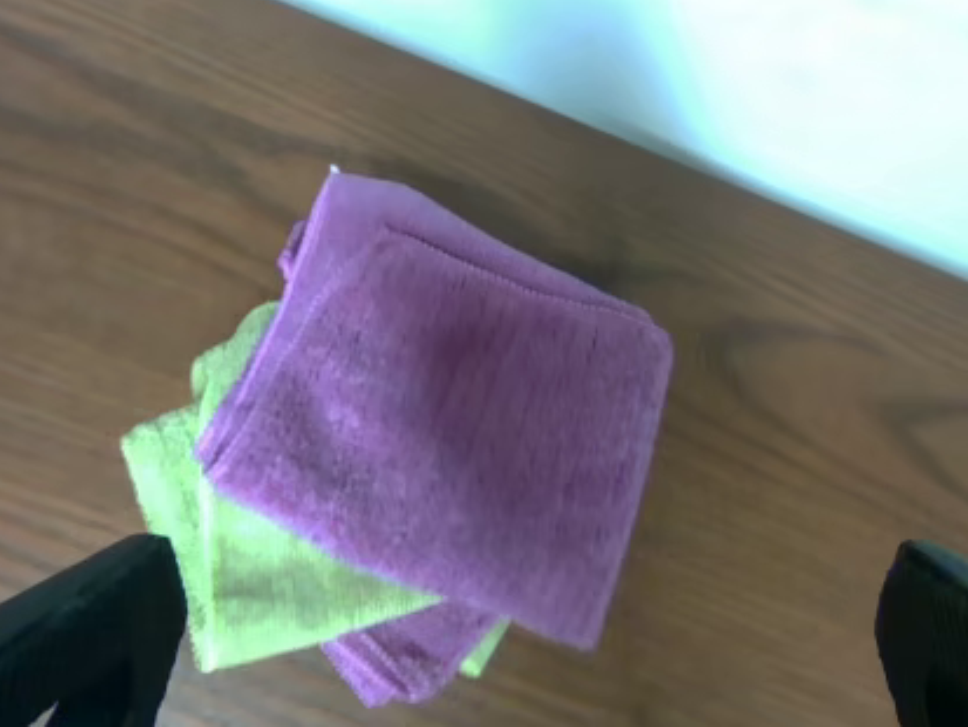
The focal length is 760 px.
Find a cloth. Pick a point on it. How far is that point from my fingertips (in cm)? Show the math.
Where the fingertips would meet: at (516, 576), depth ≈ 9.5 cm
Cloth: at (458, 470), depth ≈ 25.9 cm
Ahead = object depth - fingertip depth = 25.9 - 9.5 = 16.4 cm
Right of the fingertips ≈ -2.1 cm
Down from the fingertips ≈ 2.2 cm
Distance = √(ahead² + right² + down²) = √(16.4² + (-2.1)² + 2.2²) = 16.7 cm
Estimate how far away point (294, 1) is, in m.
0.437
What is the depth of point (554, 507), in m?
0.264
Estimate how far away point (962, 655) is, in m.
0.078
